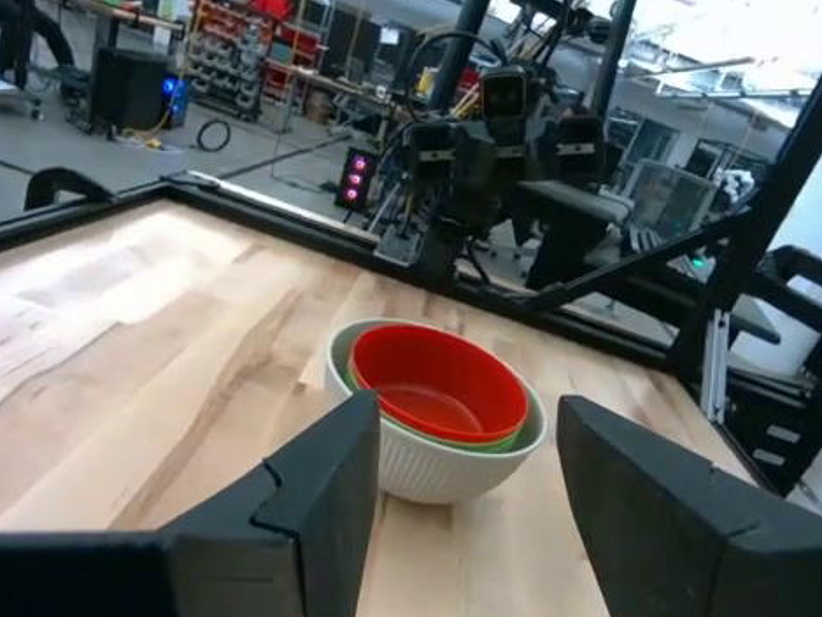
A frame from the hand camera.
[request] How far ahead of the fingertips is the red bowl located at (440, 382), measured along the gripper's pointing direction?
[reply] The red bowl located at (440, 382) is 29.8 centimeters ahead.
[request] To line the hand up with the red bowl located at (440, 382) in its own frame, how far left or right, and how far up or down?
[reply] The sideways and vertical offset from the gripper's axis to the red bowl located at (440, 382) is 0.6 centimeters to the right and 14.0 centimeters down.
